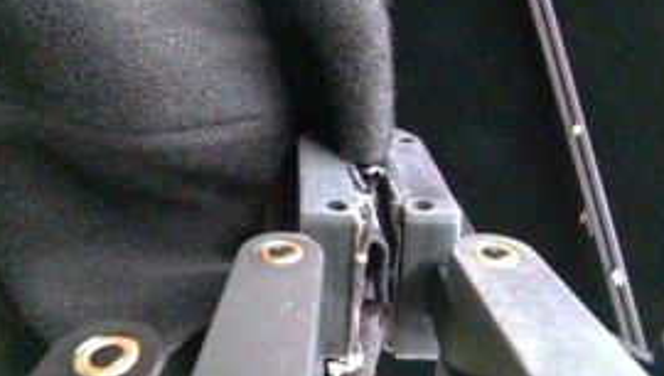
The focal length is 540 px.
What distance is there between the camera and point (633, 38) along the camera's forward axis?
106.5 centimetres

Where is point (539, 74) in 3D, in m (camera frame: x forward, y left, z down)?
(1.160, -0.451, -0.247)

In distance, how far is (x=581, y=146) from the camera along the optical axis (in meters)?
1.16

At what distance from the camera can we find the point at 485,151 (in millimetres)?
1245

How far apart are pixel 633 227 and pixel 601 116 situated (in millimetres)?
247

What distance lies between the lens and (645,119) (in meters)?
1.10

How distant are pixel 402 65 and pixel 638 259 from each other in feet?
2.17

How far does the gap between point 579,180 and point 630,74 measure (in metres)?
0.24

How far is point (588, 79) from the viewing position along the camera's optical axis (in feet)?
3.65

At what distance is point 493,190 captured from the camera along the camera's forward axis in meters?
1.26

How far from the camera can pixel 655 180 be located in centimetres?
112.2

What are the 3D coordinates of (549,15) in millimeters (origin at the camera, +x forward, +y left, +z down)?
(1102, -453, -359)

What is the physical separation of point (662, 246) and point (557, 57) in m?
0.45

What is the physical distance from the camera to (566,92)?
1138mm

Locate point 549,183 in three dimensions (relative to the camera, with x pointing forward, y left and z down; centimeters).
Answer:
(121.6, -48.6, -1.3)

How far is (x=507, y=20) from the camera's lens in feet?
3.78
